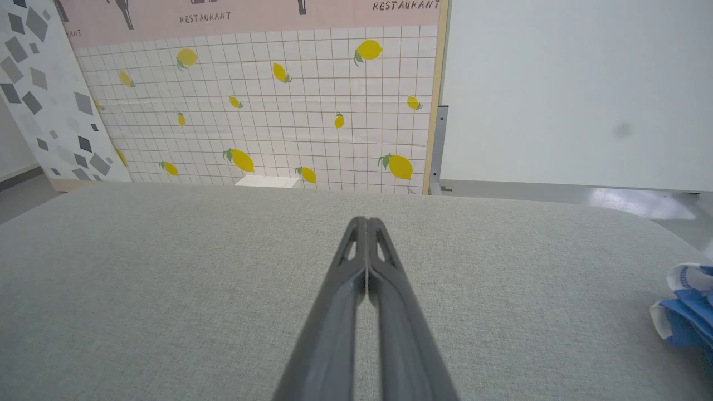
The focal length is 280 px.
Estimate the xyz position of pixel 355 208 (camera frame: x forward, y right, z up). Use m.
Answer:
(0.404, -0.002, -0.014)

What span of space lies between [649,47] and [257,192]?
1.174 metres

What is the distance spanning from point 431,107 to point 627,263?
63.5 centimetres

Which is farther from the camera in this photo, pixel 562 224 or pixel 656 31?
pixel 656 31

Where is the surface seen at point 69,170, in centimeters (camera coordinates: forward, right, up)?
(121.2, -132.4, 13.1)

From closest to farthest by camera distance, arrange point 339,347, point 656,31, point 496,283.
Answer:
point 339,347, point 496,283, point 656,31

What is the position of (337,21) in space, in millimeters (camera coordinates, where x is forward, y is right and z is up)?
(758, -56, 490)

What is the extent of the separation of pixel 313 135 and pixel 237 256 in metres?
0.677

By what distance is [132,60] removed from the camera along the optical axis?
902mm

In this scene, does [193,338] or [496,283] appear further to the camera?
[496,283]

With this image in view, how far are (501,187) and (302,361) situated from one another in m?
1.177

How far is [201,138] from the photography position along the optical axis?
101.0cm

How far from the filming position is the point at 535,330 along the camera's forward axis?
0.729 feet

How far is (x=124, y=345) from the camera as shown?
223mm

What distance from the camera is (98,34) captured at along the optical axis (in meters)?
0.874

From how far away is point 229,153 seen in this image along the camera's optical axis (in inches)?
40.26

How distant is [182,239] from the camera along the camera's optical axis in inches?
13.52

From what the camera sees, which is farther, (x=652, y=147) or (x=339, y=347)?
(x=652, y=147)

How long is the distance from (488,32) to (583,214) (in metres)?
0.706

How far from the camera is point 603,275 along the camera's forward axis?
0.276m

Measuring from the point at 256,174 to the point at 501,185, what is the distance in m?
0.948

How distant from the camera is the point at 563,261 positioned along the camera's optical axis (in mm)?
295

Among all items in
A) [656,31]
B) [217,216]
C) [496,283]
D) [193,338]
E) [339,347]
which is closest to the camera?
[339,347]
